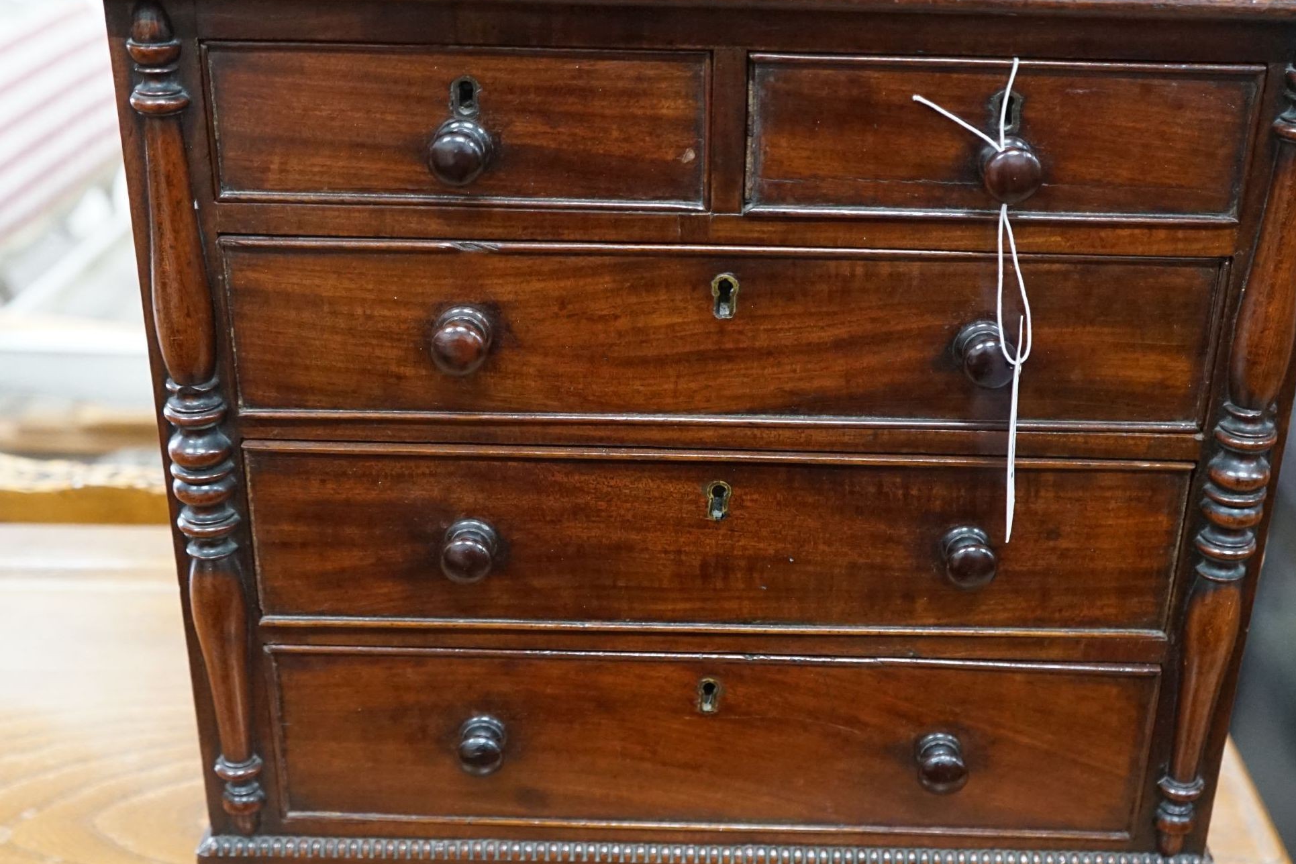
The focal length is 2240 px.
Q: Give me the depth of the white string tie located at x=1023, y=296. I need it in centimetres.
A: Roughly 66.8 cm.
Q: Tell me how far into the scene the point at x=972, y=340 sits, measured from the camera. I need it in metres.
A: Roughly 0.670 m.
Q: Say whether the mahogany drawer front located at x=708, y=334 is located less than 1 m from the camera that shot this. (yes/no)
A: Yes.
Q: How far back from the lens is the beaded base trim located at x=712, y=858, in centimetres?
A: Roughly 74.5 cm.
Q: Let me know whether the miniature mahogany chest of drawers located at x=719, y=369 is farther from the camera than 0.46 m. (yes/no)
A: Yes.
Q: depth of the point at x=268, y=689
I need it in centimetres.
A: Roughly 72.5 cm.
